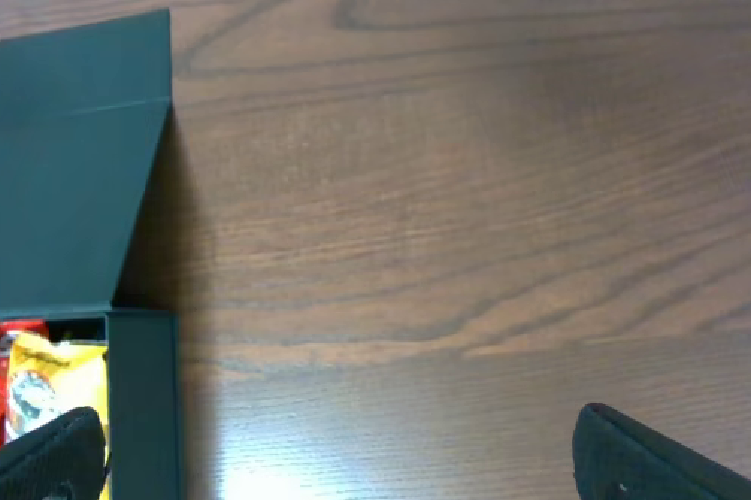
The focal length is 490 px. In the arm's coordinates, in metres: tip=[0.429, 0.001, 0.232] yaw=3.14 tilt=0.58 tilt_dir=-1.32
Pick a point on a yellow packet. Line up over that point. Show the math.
Yellow packet: pixel (55, 372)
Where the gripper would land: (391, 364)
Offset right in the image: about -0.194 m
Offset up in the image: about -0.002 m
Image right, in the arm's axes = (cos(yaw), sin(yaw)) = (cos(3.14), sin(3.14)) = (-1.000, 0.002)
Image up, in the arm's axes = (-sin(yaw), cos(yaw)) = (-0.002, -1.000)
Move = offset right * image right + offset up * image up = -0.194 * (-1.000, 0.002) + (-0.002) * (-0.002, -1.000) = (0.194, 0.002) m
Target = tip + move = (0.429, 0.001) + (0.194, 0.002) = (0.623, 0.003) m
Distance to move = sqrt(0.194^2 + 0.002^2) = 0.194 m
Already lined up (within 0.02 m)? 0.194 >= 0.02, so no
